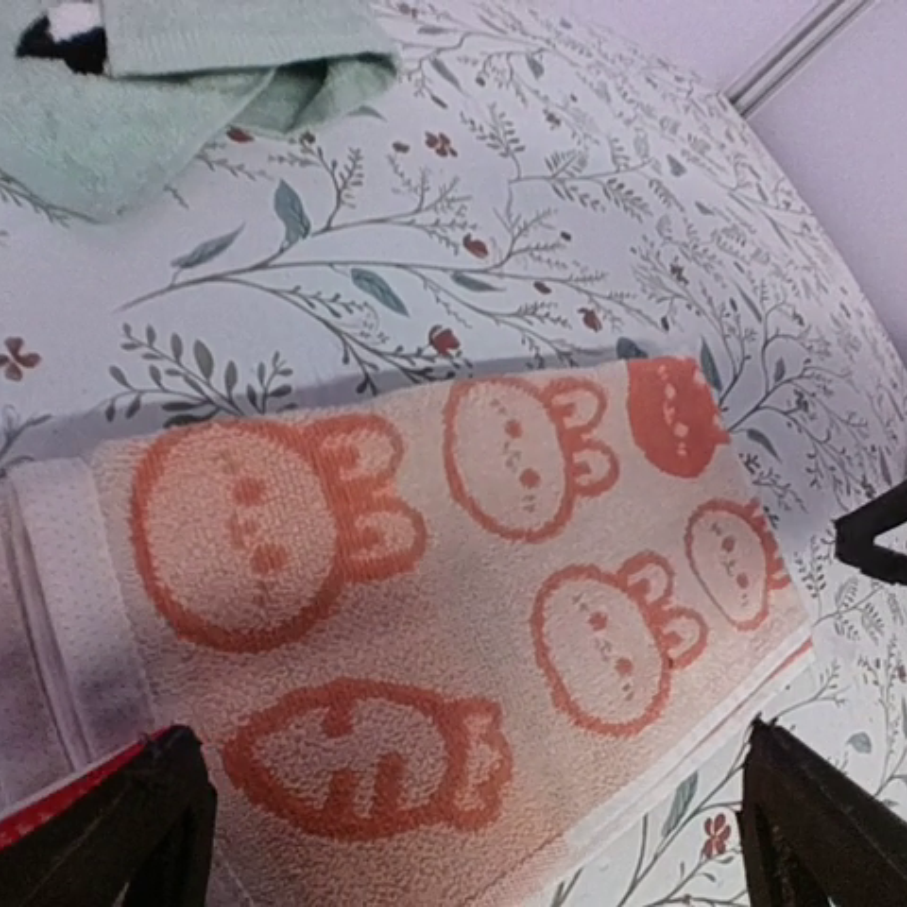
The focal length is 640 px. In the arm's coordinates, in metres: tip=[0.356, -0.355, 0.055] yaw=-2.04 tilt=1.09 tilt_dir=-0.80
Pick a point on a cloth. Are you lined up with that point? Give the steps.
Cloth: at (456, 618)
Where the gripper would land if lowered vertically: (385, 775)
Offset right in the picture ≈ 0.016 m
Offset up in the picture ≈ 0.037 m
Picture right, in the arm's axes = (cos(yaw), sin(yaw)) = (cos(-2.04), sin(-2.04)) = (-0.452, -0.892)
Picture up, in the arm's axes = (-sin(yaw), cos(yaw)) = (0.892, -0.452)
Move = offset right × picture right + offset up × picture up = 0.016 × (-0.452, -0.892) + 0.037 × (0.892, -0.452) = (0.026, -0.031) m
Target = tip + move = (0.356, -0.355) + (0.026, -0.031) = (0.382, -0.386) m
Length of the move = √(0.026² + (-0.031)²) = 0.040 m
Lined up (within 0.02 m)? 0.040 ≥ 0.02, so no
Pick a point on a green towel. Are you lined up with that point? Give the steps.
Green towel: at (95, 142)
Where the gripper would land if lowered vertically: (385, 775)
Offset right in the picture ≈ -0.109 m
Offset up in the picture ≈ 0.152 m
Picture right, in the arm's axes = (cos(yaw), sin(yaw)) = (cos(-2.04), sin(-2.04)) = (-0.452, -0.892)
Picture up, in the arm's axes = (-sin(yaw), cos(yaw)) = (0.892, -0.452)
Move = offset right × picture right + offset up × picture up = -0.109 × (-0.452, -0.892) + 0.152 × (0.892, -0.452) = (0.185, 0.029) m
Target = tip + move = (0.356, -0.355) + (0.185, 0.029) = (0.541, -0.326) m
Length of the move = √(0.185² + 0.029²) = 0.187 m
Lined up (within 0.02 m)? 0.187 ≥ 0.02, so no
